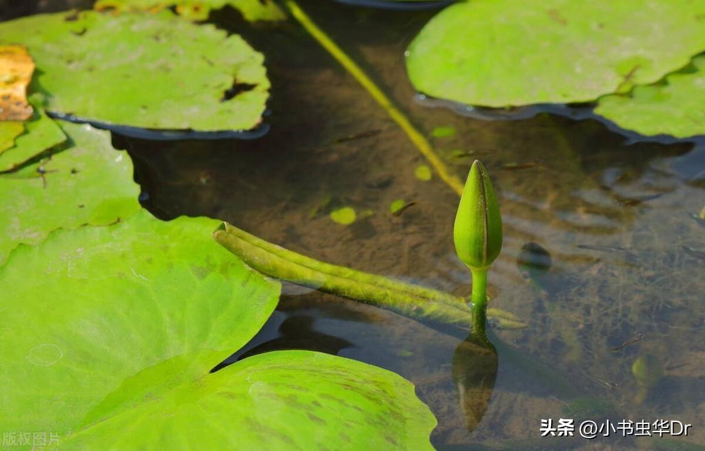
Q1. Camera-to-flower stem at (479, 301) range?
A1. 59.4 centimetres

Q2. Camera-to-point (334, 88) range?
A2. 82.0 centimetres

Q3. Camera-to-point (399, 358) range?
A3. 61.4 centimetres

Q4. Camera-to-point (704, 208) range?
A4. 67.1 centimetres

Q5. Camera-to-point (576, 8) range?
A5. 78.1 centimetres

